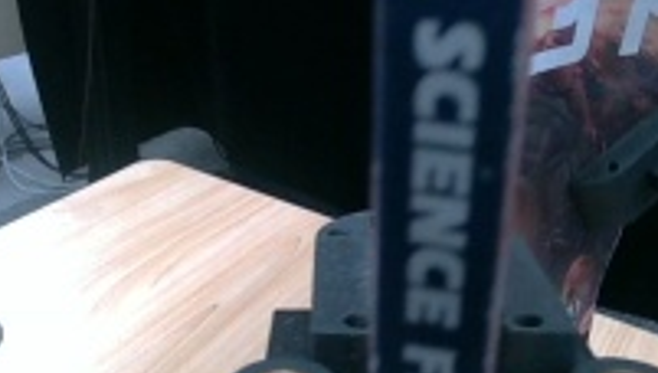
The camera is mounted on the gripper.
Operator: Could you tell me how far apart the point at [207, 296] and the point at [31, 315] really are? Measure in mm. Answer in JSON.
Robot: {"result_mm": 107}
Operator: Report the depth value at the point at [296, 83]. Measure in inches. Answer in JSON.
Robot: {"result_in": 61.2}
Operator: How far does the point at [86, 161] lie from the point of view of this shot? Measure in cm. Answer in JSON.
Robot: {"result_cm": 156.2}
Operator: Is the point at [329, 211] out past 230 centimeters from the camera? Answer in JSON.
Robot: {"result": false}
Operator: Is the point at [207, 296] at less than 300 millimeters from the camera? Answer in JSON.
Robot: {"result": false}
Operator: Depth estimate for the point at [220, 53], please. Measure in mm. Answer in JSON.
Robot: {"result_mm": 1643}
